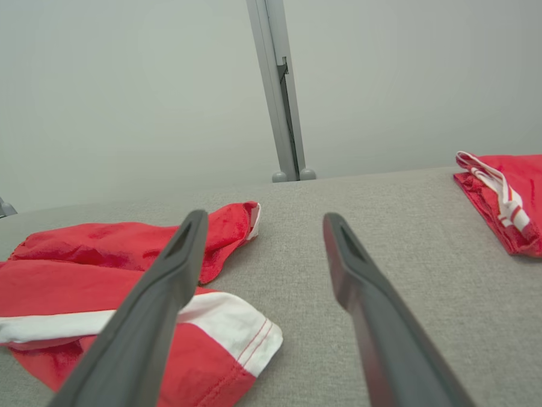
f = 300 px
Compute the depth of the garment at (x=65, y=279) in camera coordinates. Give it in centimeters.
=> approximately 24.4 centimetres
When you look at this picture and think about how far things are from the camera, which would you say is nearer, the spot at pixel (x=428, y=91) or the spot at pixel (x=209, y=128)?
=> the spot at pixel (x=428, y=91)
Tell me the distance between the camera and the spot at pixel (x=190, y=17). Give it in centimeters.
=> approximately 60.3 centimetres
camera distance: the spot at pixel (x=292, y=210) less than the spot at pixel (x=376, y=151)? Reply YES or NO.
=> YES
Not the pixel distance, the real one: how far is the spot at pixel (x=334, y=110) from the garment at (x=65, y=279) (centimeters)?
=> approximately 59.0 centimetres
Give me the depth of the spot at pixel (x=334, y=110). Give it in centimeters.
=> approximately 66.3 centimetres
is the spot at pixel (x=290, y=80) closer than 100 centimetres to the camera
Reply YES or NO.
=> YES
